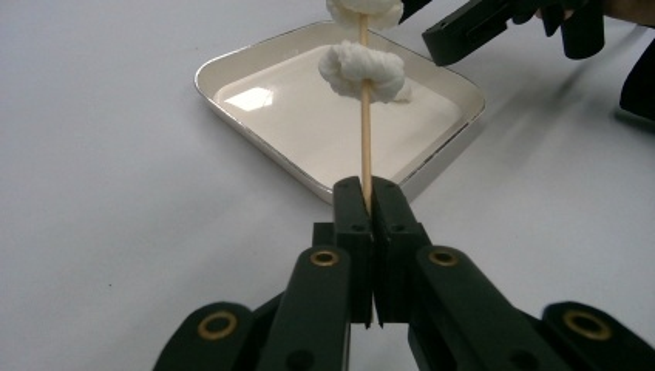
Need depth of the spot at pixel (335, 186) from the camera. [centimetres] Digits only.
10.3
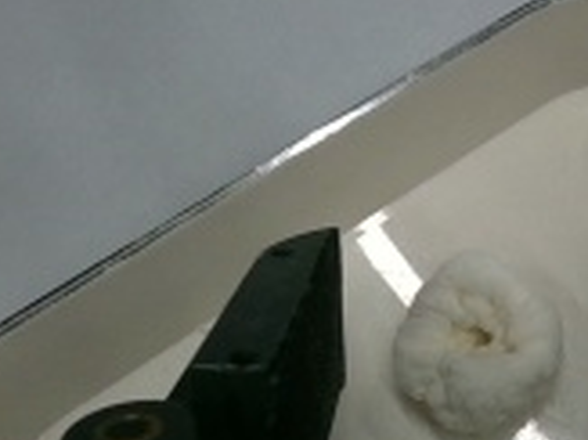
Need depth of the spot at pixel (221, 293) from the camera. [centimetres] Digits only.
12.5
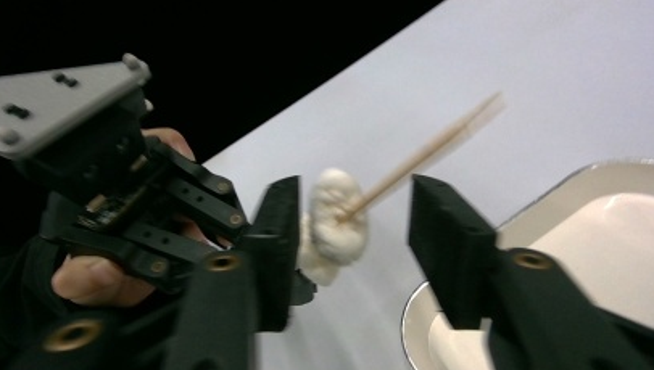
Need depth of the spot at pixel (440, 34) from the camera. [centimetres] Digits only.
40.2
